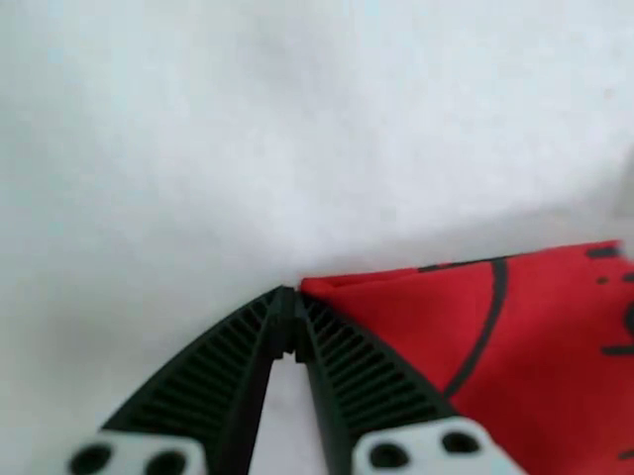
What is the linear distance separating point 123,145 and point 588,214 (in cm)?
16.5

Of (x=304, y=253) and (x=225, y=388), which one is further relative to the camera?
(x=304, y=253)

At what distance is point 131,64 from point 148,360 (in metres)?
0.106

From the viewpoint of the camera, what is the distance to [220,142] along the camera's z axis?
0.153 m

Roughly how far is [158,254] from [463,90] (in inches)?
4.74

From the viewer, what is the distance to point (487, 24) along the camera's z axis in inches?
5.77

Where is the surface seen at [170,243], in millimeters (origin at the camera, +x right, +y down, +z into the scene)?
(-52, 2, 160)

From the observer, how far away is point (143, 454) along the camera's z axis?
7.3 centimetres

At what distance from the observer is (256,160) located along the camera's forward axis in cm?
15.5

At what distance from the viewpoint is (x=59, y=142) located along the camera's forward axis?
15.3cm

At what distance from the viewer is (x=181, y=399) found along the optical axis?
8.9cm

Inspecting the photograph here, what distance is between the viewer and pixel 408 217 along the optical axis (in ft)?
0.524

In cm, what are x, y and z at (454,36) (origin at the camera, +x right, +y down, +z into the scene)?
(4.5, -6.6, 14.7)

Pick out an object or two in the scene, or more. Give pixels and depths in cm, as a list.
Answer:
- red shirt (475, 347): 15.1 cm

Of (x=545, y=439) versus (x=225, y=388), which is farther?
(x=545, y=439)

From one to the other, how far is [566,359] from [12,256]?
0.642 feet

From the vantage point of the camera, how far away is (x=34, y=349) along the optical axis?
169 mm

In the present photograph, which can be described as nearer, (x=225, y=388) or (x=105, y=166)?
(x=225, y=388)
